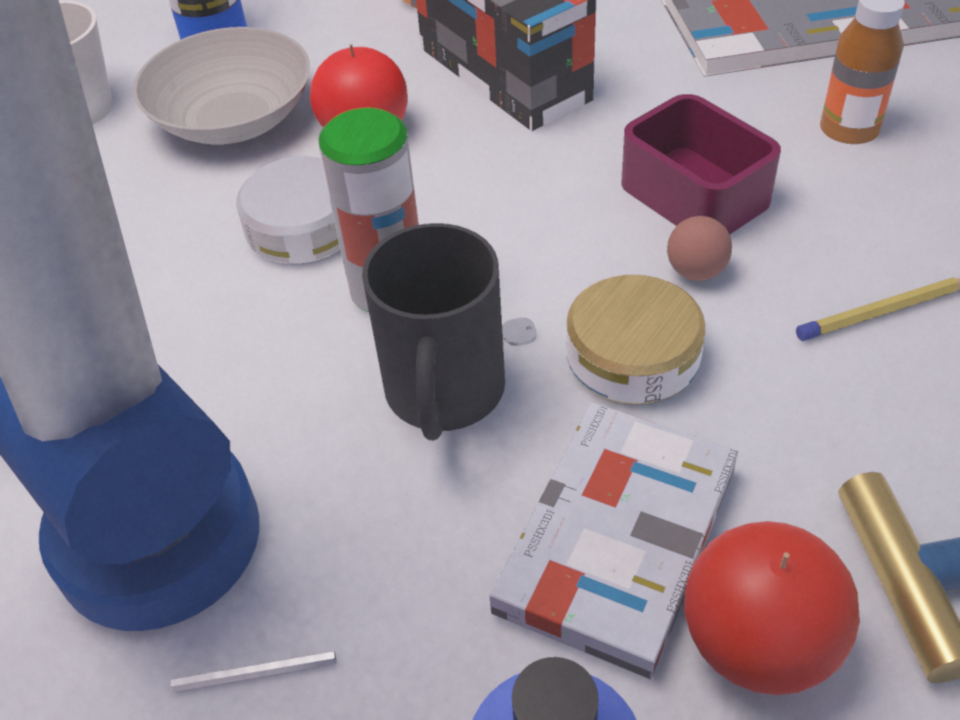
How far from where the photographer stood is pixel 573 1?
2.569 feet

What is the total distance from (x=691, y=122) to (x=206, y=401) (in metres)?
0.41

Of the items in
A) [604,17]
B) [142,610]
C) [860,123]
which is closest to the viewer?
[142,610]

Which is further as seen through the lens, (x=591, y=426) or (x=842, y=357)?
(x=842, y=357)

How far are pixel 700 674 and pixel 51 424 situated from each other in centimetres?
33.5

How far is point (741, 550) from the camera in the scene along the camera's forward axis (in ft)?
1.63

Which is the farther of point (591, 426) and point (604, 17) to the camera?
point (604, 17)

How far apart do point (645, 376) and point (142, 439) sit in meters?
0.29

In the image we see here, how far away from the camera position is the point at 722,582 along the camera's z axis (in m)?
0.49

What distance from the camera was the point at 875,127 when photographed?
79.6cm

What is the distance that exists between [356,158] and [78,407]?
0.23 meters

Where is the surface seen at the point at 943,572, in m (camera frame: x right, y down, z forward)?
(0.236, 0.108, 0.540)

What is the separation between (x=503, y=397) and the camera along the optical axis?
659 mm

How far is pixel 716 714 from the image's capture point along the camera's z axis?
0.52 m

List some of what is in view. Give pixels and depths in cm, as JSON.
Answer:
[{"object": "can", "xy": [634, 338], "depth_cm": 63.9}, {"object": "tray", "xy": [704, 154], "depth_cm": 79.5}]

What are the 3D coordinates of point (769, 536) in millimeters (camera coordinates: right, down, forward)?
(137, 83, 501)

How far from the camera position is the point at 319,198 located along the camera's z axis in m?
0.74

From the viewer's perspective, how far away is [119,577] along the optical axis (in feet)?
1.80
